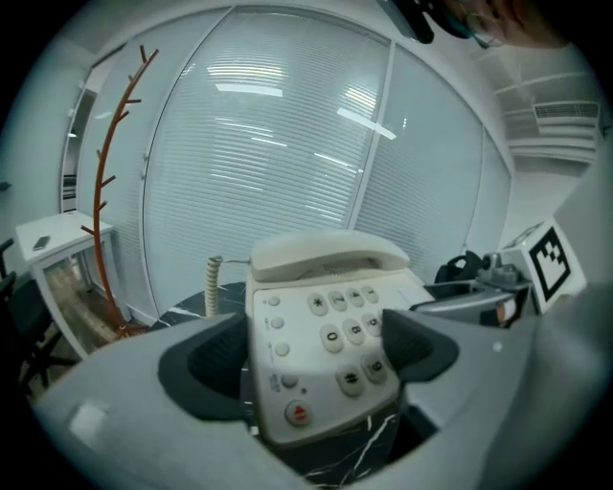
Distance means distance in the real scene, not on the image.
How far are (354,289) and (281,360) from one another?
7.0 centimetres

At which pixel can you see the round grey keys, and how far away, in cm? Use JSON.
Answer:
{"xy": [333, 336], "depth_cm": 7.9}

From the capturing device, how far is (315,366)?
0.065 metres

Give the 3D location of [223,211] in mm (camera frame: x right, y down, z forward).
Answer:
(-392, -146, 597)

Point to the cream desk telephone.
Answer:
(287, 384)

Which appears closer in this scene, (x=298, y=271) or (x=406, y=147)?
(x=298, y=271)

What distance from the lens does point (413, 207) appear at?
0.723m

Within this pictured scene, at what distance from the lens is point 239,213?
612 millimetres

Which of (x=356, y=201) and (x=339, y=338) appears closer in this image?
(x=339, y=338)

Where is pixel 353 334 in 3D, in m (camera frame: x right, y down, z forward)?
(0.028, 0.058, 0.081)

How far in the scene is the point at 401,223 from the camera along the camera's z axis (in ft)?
2.441

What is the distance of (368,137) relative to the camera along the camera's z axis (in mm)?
584

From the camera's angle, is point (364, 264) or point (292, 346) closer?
point (292, 346)

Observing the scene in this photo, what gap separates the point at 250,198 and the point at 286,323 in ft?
2.066

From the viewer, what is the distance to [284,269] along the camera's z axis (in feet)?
0.319

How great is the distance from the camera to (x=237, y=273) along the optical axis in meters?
0.682

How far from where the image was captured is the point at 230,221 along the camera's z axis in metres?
0.614

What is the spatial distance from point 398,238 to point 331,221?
433 mm

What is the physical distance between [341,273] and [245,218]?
61.6 cm
